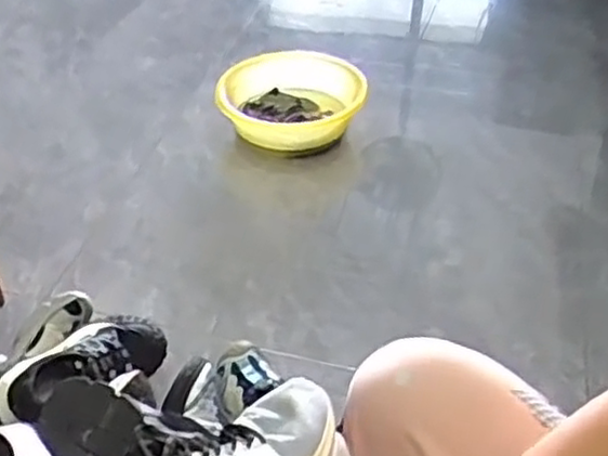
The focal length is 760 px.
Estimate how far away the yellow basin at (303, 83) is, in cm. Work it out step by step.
Edge pixels: (213, 99), (366, 99)
True size ~ 30.5 cm
Size in pixels = 366 - 213 = 153 px
Depth = focal length * true size / size in pixels = 760 * 30.5 / 153 = 151.5 cm
